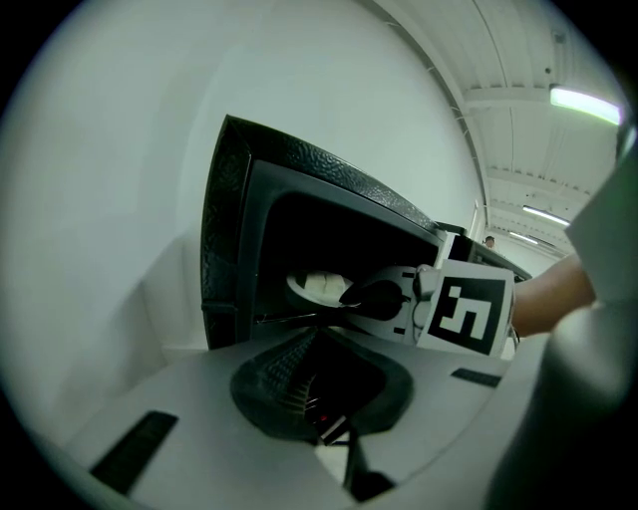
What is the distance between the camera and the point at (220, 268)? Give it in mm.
75
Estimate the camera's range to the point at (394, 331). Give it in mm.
151
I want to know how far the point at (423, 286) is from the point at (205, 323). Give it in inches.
7
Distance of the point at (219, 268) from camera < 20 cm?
yep
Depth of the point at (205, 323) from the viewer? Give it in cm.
8
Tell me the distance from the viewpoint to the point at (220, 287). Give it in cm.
8
